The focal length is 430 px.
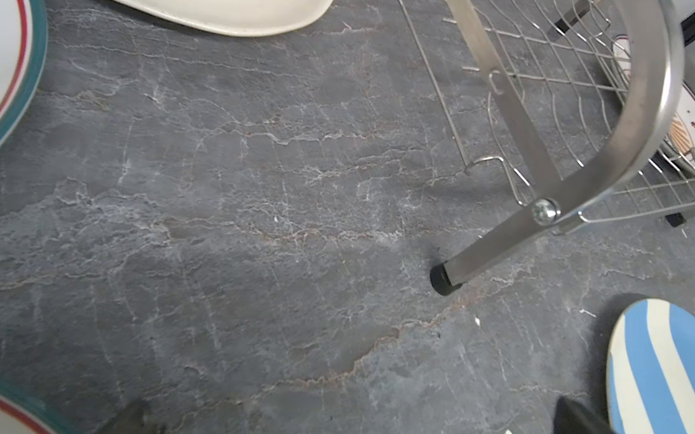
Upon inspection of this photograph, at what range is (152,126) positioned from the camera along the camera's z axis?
19.8cm

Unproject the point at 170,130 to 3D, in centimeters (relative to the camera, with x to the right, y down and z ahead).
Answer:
(-8.4, -3.9, 20.2)

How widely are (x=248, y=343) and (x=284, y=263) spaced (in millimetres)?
37

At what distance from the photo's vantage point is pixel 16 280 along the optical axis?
15.4 cm

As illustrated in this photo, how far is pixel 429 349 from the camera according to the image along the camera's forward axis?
22.1 cm

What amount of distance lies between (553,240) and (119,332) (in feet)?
0.904

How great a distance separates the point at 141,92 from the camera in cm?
20.2

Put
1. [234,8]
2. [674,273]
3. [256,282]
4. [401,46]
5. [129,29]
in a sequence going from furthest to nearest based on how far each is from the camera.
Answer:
[674,273]
[401,46]
[234,8]
[129,29]
[256,282]

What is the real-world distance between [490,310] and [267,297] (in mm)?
133

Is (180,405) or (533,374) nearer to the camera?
(180,405)

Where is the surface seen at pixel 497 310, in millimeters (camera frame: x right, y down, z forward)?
(88, 50, 254)

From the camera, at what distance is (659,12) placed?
13.1cm

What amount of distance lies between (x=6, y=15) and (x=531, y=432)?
11.82 inches

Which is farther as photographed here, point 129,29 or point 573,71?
point 573,71

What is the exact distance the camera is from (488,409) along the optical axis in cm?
22.3

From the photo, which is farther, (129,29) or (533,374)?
(533,374)

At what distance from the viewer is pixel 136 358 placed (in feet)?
0.530

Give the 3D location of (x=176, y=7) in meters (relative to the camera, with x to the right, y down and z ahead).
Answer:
(-0.089, -0.103, 0.217)

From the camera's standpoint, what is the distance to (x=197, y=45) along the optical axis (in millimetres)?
228

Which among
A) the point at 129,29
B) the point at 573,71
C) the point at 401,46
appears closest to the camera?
the point at 129,29

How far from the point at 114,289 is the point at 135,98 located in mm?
85

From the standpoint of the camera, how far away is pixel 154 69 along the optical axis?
0.210 m

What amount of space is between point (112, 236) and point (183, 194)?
0.107 feet
